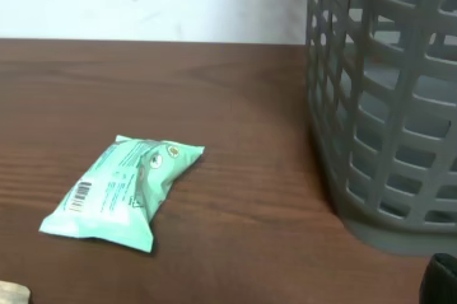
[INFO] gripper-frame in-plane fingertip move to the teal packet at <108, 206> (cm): left: 5.2, then down: 10.1
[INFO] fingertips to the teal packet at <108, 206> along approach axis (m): 0.171
